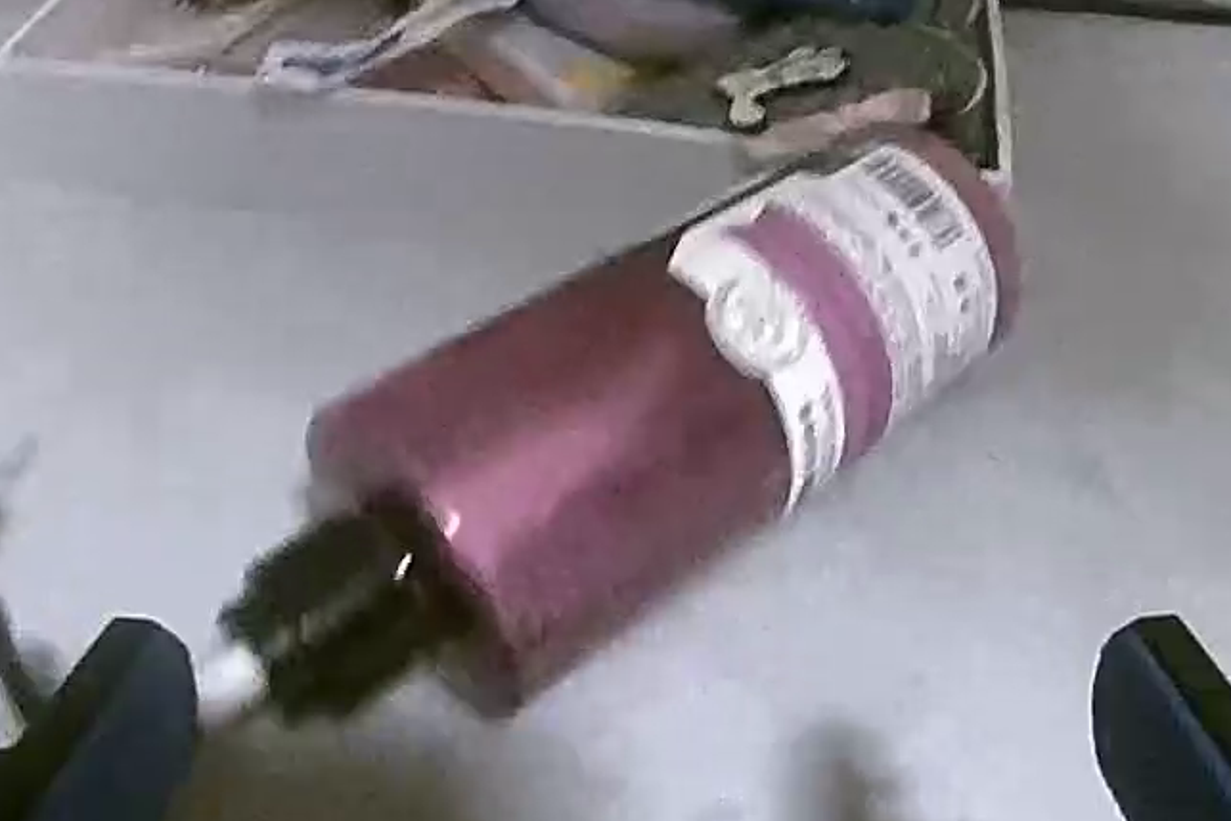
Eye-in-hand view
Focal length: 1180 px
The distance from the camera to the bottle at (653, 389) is 17.3 cm.
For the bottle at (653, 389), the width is 5.1 cm.
